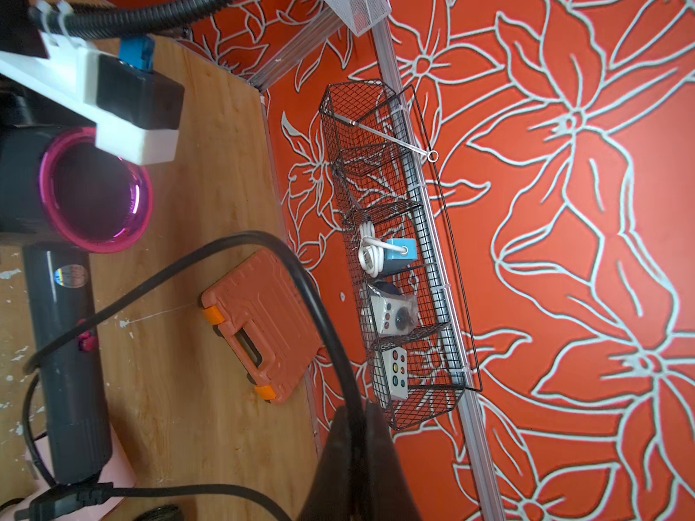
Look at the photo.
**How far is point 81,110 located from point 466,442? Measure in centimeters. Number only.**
70.9

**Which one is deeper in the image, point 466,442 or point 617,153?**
point 466,442

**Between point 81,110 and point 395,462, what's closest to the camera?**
point 395,462

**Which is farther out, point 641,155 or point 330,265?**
point 330,265

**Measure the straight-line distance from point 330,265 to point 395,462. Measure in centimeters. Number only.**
67.9

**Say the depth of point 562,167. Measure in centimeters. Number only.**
48.0

